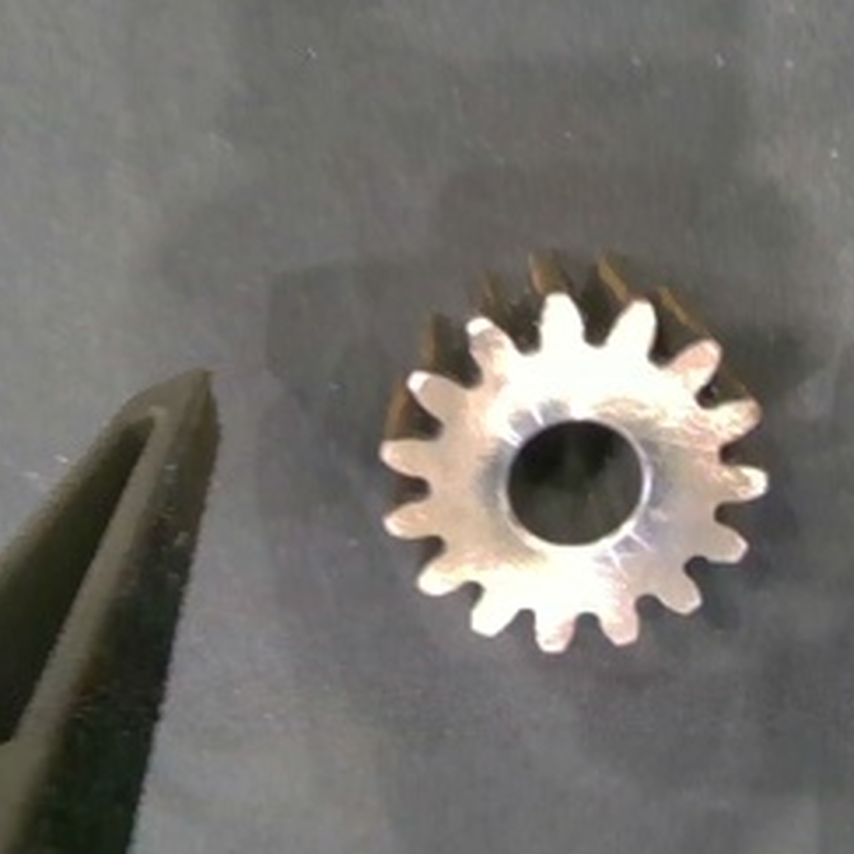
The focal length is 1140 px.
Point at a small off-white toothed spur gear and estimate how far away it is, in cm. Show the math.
Position in the image: (533, 386)
Edge pixels: (441, 543), (718, 364)
Size in pixels = √((718 − 441)² + (543 − 364)²) = 330 px
Actual size ≈ 3.6 cm
Depth = focal length × actual size / size in pixels = 1140 × 3.6 / 330 = 12.4 cm
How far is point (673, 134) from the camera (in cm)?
13.6
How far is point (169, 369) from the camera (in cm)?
14.5
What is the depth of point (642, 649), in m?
0.16
